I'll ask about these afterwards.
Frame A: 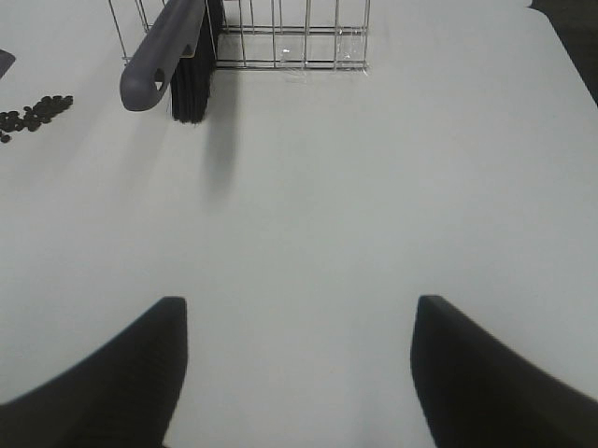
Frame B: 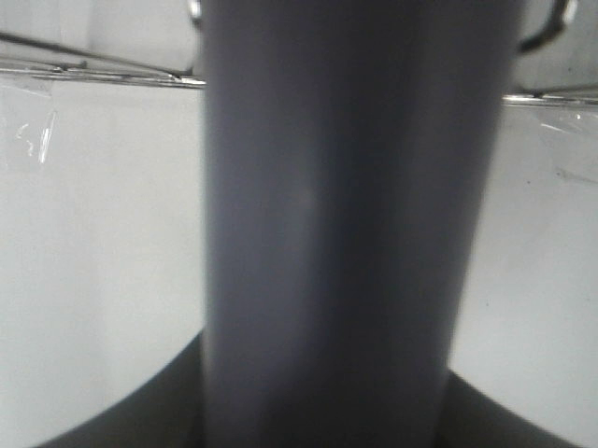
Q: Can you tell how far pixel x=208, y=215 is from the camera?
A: approx. 169 millimeters
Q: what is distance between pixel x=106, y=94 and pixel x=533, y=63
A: approx. 139 millimeters
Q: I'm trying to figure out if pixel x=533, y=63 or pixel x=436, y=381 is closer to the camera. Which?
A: pixel x=436, y=381
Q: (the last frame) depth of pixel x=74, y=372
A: approx. 193 millimeters
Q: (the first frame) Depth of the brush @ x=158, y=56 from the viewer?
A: approx. 174 millimeters
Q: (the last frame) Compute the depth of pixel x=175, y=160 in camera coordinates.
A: approx. 165 millimeters
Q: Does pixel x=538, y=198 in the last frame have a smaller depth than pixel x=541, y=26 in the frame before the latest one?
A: yes
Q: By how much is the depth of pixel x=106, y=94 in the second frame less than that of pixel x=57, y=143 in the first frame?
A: 327 millimeters
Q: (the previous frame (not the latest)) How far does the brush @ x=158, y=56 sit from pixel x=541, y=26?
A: approx. 621 millimeters
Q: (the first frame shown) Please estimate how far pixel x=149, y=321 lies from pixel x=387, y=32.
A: approx. 602 millimeters
